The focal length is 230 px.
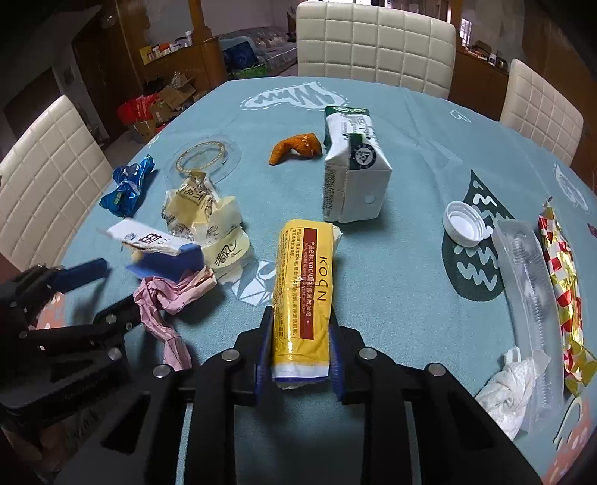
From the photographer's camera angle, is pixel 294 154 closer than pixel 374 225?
No

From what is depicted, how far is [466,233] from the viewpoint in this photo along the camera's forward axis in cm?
14.6

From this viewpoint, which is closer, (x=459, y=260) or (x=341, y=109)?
(x=459, y=260)

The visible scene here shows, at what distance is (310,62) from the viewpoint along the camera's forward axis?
16.74 inches

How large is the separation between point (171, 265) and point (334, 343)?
0.357ft

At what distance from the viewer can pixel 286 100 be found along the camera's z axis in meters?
0.293

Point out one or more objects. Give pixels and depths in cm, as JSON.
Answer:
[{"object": "yellow wrapper", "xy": [303, 295], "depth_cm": 10.2}, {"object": "white carton", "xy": [355, 172], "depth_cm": 11.7}, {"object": "desk", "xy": [410, 123], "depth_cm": 24.5}]

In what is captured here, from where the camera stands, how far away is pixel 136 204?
197mm

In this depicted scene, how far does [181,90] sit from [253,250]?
2.234 metres

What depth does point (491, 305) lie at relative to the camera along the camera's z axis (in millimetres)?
119

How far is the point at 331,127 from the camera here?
0.142 metres

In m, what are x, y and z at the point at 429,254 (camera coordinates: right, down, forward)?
(0.093, 0.001, 0.144)

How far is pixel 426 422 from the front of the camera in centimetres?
4.9

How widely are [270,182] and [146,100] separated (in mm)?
2390

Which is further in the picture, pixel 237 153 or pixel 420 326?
pixel 237 153

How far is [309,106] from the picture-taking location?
27.4 cm

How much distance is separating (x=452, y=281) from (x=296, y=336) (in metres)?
0.114

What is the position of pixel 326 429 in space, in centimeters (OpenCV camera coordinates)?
(1.5, 9.3, 9.5)
